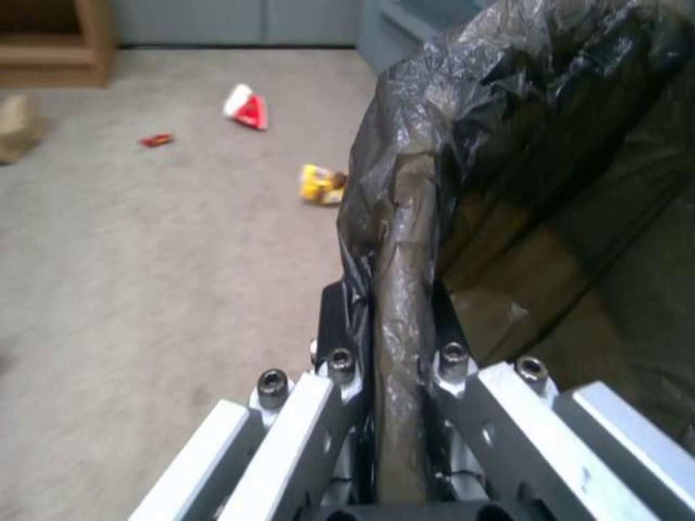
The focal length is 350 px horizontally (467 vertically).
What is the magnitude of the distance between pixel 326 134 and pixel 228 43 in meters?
0.68

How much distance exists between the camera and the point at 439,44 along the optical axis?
153 mm

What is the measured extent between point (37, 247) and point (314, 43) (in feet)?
3.91

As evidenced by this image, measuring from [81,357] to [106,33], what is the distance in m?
1.05

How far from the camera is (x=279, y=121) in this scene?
1.04m

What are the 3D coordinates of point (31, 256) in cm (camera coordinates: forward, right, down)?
(62.2, -55.4, -1.2)

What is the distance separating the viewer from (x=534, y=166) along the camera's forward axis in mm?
176

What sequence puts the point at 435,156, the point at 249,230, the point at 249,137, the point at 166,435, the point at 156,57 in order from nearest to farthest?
the point at 435,156 < the point at 166,435 < the point at 249,230 < the point at 249,137 < the point at 156,57

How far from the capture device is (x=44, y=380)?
0.47 meters

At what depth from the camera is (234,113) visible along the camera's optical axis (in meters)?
1.01

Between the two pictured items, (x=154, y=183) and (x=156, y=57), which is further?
(x=156, y=57)

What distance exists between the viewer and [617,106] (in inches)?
6.56

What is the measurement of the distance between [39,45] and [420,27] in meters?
1.13

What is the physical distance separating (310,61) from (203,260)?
98.0cm

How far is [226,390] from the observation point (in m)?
0.50

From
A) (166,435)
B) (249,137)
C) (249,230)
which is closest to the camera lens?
(166,435)

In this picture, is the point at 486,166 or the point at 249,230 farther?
the point at 249,230

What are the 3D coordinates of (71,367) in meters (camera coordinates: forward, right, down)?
(0.483, -0.376, 0.104)

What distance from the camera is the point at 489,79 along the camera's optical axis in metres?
0.14

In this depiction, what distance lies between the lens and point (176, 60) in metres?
1.26

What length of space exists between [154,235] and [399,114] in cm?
66.4

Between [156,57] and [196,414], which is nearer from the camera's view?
[196,414]

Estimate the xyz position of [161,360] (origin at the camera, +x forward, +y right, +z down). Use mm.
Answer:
(510, -266, 103)
